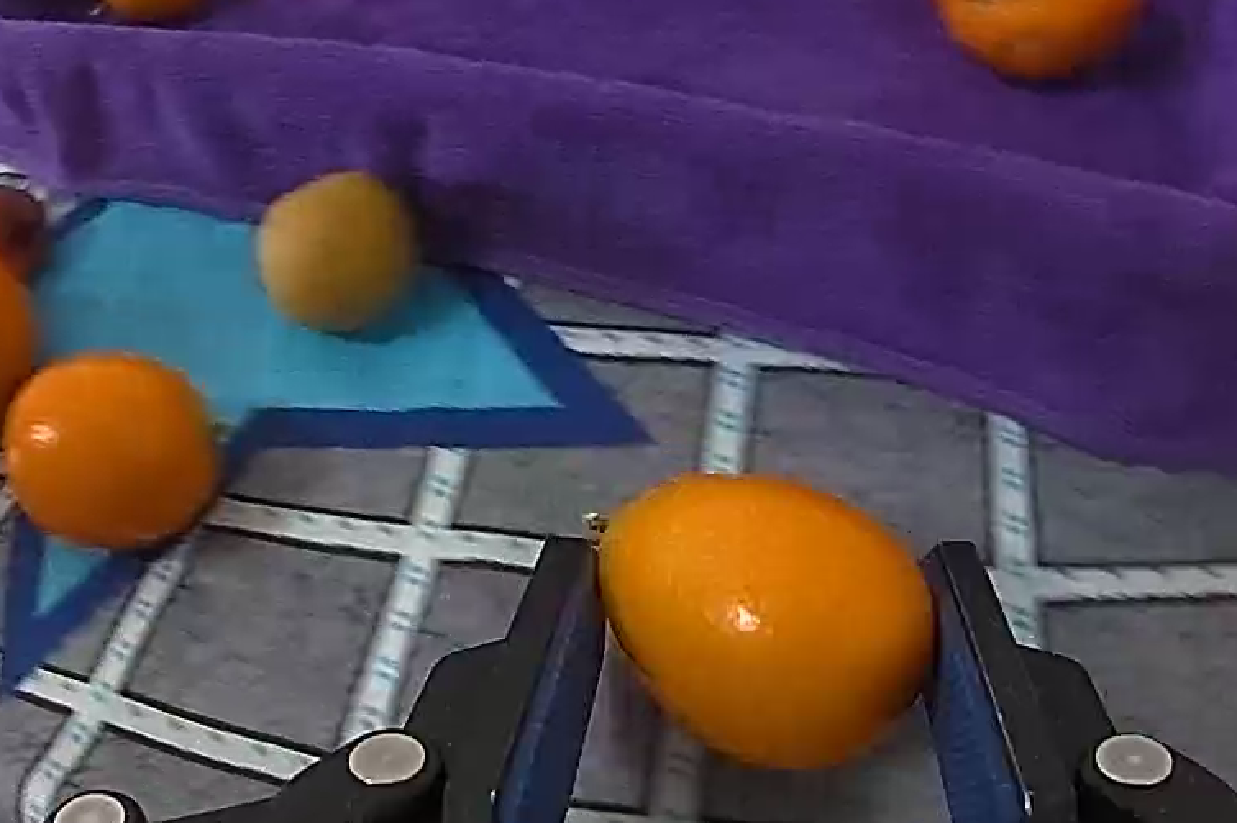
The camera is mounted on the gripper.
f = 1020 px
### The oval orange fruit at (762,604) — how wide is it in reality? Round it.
4 centimetres.

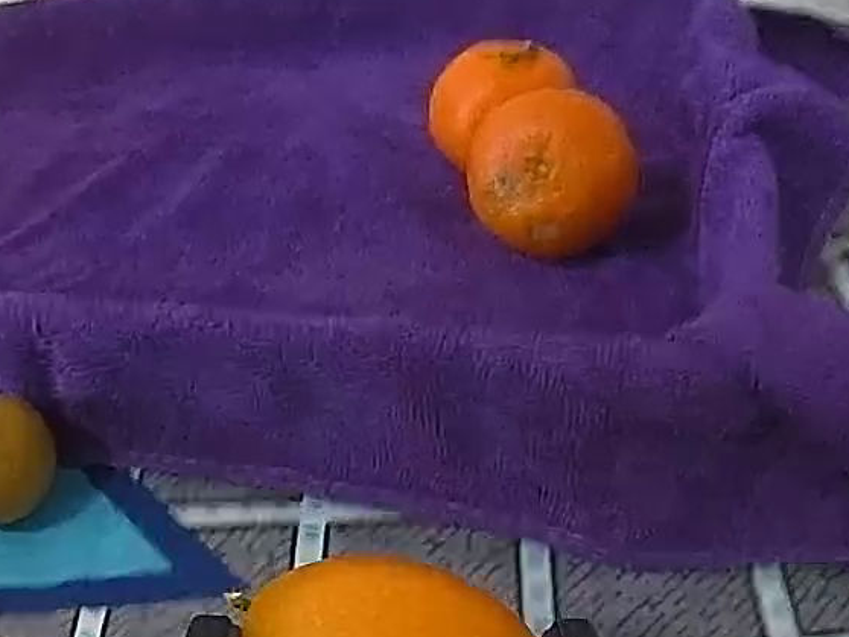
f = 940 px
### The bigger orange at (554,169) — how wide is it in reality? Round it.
4 centimetres.

